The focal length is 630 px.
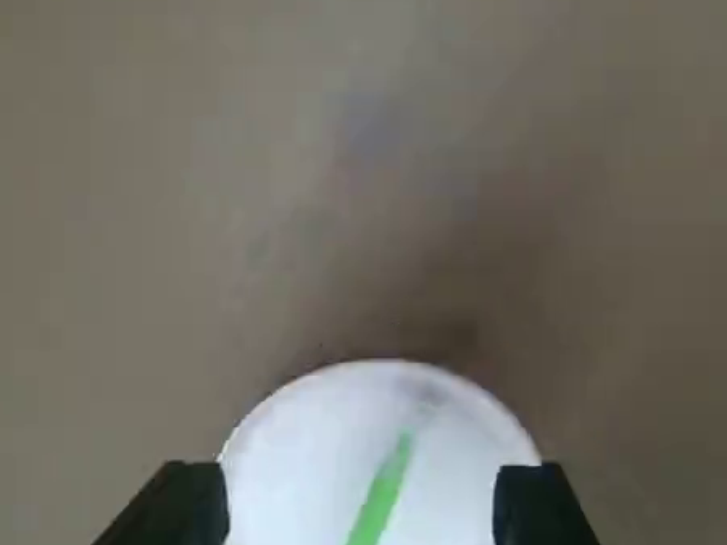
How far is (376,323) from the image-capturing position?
33.1 centimetres

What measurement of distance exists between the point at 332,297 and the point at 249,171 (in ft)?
0.254

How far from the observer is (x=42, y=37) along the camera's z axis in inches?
12.45

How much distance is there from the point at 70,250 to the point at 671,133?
317 mm

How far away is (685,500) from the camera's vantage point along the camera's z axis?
0.339m

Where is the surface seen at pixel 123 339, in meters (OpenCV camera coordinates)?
(-0.126, 0.035, 0.337)

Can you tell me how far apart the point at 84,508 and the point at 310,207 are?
209 millimetres

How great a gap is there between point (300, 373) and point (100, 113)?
0.546ft

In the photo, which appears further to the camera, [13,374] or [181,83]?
[13,374]

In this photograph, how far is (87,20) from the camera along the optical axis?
12.38 inches

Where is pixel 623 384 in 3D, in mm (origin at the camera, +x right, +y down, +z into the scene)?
(142, 61, 331)

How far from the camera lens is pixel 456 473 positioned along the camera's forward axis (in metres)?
0.335

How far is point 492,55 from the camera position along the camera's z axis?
31.1 cm

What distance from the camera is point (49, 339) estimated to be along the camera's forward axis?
33.8 cm

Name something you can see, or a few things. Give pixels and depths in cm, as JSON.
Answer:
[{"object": "plate", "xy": [279, 457], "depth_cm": 33.7}, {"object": "marker", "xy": [369, 532], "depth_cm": 34.2}]

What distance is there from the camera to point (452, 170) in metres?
0.319
